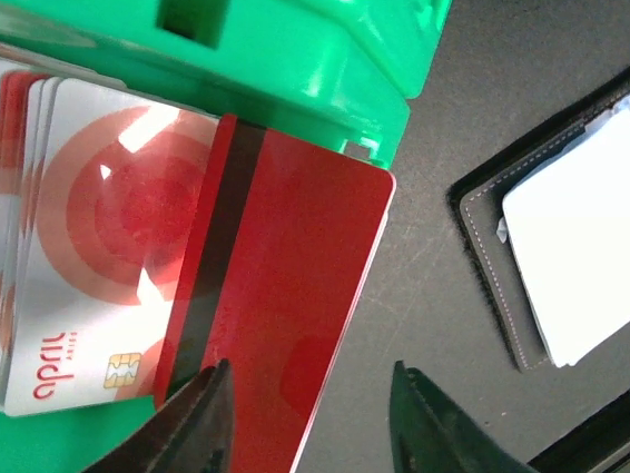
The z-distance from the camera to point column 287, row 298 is 9.6 centimeters.
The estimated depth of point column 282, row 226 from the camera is 9.5 centimeters.
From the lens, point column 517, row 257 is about 16.8 centimeters away.
